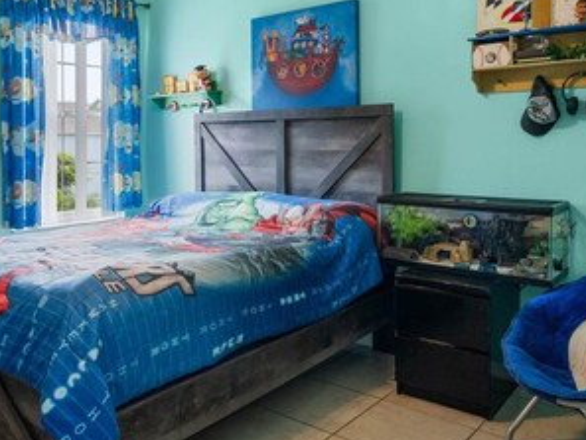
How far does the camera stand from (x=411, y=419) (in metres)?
2.92

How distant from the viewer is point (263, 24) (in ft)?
13.3

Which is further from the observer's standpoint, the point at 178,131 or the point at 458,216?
the point at 178,131

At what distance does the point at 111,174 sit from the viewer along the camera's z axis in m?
4.60

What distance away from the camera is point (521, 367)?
2.32 meters

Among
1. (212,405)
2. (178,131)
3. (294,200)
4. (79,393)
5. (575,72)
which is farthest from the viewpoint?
(178,131)

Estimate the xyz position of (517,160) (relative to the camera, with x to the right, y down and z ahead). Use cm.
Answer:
(118, -33, 322)

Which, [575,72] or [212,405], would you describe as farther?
[575,72]

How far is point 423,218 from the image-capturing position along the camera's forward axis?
10.4 feet

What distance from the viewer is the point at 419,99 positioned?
3.50m

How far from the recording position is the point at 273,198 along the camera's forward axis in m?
3.63

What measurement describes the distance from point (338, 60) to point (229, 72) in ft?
3.23

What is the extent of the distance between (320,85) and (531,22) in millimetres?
1354

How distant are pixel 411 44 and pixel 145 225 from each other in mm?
1967

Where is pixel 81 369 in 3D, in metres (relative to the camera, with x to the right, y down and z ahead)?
(-0.66, 0.46, 1.82)

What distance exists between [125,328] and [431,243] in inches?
69.6

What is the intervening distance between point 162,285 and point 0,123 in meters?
2.46

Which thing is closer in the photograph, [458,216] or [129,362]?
[129,362]

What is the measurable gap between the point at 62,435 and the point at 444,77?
268cm

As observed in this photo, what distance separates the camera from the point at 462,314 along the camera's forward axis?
2.92 metres

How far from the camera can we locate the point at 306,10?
12.6 feet

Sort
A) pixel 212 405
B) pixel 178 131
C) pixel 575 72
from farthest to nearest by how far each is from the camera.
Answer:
1. pixel 178 131
2. pixel 575 72
3. pixel 212 405

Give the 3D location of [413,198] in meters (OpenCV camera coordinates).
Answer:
(0.64, -0.13, 3.24)
